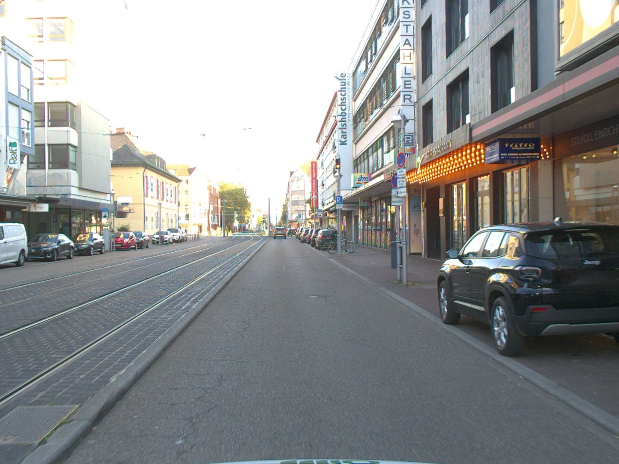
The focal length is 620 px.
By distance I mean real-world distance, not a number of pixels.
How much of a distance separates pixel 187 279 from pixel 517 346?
466 inches

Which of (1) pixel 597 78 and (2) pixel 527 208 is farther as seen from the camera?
(2) pixel 527 208

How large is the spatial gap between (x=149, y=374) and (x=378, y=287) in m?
10.5

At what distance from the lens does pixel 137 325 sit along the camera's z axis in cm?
934

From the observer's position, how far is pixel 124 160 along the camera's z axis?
7393 centimetres

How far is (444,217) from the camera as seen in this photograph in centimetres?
2576

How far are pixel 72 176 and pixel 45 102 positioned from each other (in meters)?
5.99

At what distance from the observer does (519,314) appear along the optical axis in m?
7.22

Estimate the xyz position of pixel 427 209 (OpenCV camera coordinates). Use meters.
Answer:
(5.38, -0.99, 28.63)

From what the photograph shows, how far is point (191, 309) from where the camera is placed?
11.0 m

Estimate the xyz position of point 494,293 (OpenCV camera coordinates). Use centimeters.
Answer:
(215, 68, 732)

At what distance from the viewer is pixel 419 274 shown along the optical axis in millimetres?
19894

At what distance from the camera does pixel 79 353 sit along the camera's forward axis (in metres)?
7.24

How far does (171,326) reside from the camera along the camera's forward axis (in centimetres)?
911

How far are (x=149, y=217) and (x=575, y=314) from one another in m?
74.7

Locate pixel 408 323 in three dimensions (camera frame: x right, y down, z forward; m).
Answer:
(1.64, 1.43, 10.35)

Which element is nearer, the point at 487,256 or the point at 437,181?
the point at 487,256

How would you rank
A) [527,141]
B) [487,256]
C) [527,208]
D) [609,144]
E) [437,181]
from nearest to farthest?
1. [487,256]
2. [609,144]
3. [527,141]
4. [527,208]
5. [437,181]

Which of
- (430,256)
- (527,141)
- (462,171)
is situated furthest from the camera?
(430,256)

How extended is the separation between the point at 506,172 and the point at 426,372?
13478 millimetres

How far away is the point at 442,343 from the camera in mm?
8442

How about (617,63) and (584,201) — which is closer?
(617,63)

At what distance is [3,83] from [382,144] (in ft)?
76.9
